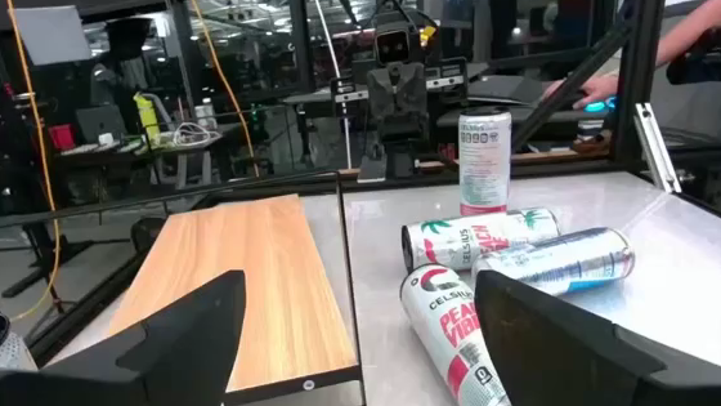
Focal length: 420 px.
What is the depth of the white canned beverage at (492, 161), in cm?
47.0
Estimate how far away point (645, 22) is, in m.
0.60
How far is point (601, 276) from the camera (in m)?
0.37
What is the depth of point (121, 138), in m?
2.29
